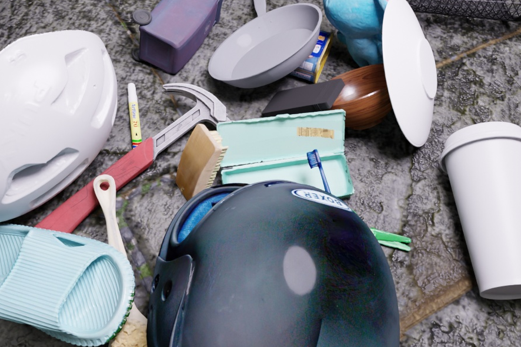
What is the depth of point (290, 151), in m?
0.738
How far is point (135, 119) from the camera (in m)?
0.815
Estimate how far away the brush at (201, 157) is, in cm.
73.2
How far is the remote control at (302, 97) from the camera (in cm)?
82.4
